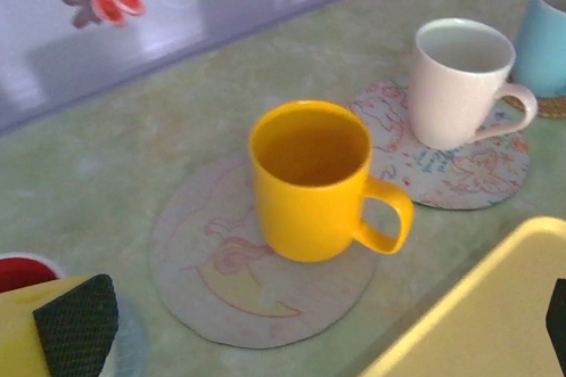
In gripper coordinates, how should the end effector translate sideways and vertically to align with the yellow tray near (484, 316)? 4.3 inches right, 7.6 inches down
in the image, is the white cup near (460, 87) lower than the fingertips no
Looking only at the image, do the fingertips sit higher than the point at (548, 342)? yes
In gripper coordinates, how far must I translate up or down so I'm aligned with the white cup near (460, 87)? 2.7 inches down
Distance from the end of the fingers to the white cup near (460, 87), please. 11.2 inches
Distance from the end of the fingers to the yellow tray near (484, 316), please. 10.4 inches
